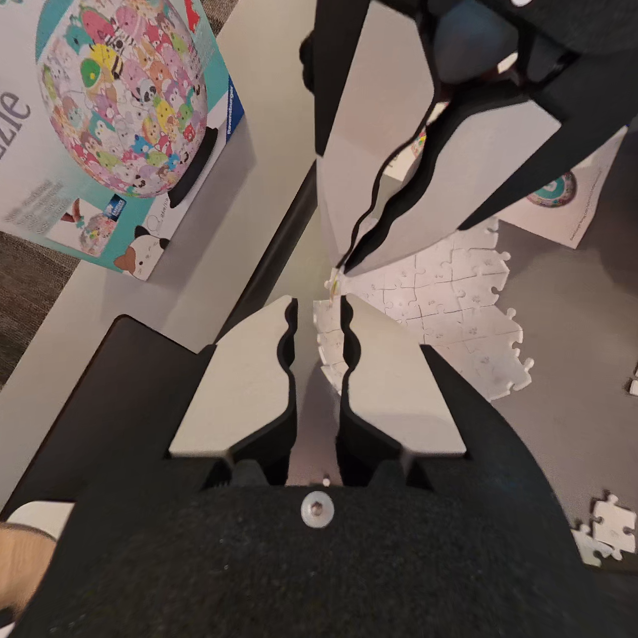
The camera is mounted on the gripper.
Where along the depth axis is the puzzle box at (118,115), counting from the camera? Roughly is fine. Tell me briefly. The puzzle box at (118,115) is at a depth of 17 centimetres.
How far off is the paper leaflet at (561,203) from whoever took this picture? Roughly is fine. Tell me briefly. From the viewpoint of this photo, the paper leaflet at (561,203) is 23 centimetres away.
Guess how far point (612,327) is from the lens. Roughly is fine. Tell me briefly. Point (612,327) sits 21 centimetres from the camera.
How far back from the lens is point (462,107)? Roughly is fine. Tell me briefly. Point (462,107) has a depth from the camera of 8 centimetres.
